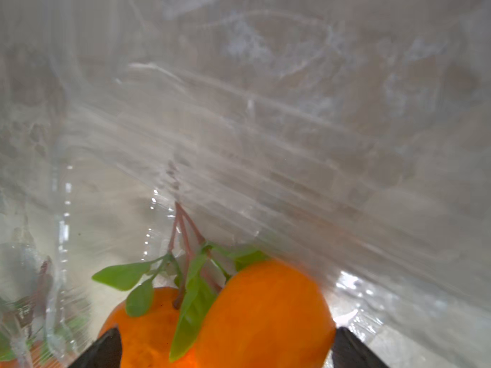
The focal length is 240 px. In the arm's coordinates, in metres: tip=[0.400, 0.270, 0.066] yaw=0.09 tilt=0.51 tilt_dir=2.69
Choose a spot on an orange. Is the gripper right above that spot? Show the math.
Orange: pixel (267, 333)
Going straight down, the gripper lands at: (227, 347)
Offset right in the image ≈ 0.015 m
Offset up in the image ≈ 0.010 m
Image right, in the arm's axes = (cos(yaw), sin(yaw)) = (cos(0.09), sin(0.09)) = (0.996, 0.090)
Image up, in the arm's axes = (-sin(yaw), cos(yaw)) = (-0.090, 0.996)
Move = offset right · image right + offset up · image up = 0.015 · (0.996, 0.090) + 0.010 · (-0.090, 0.996) = (0.014, 0.011) m
Target = tip + move = (0.400, 0.270) + (0.014, 0.011) = (0.414, 0.281) m
Distance to move = √(0.014² + 0.011²) = 0.018 m
Lined up (within 0.02 m)? 0.018 < 0.02, so yes
